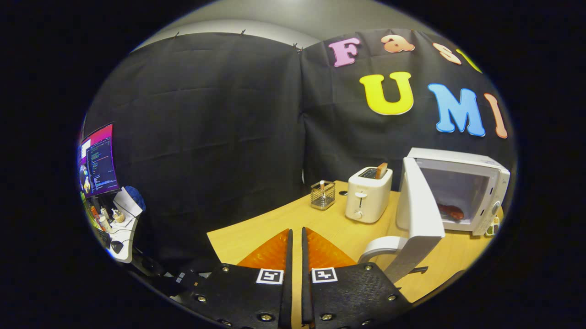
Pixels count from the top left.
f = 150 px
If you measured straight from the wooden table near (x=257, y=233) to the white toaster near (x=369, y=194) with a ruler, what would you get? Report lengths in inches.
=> Straight line: 15.0 in.
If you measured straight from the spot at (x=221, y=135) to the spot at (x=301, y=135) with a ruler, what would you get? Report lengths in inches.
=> Straight line: 21.4 in.
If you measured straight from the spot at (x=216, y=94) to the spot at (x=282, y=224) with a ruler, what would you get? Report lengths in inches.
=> Straight line: 30.9 in.
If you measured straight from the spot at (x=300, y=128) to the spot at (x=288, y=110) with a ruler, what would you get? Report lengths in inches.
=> Straight line: 6.4 in.
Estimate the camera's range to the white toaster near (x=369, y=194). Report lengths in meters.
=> I'd estimate 0.400 m.
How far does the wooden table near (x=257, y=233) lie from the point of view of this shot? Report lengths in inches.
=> Depth: 17.4 in.
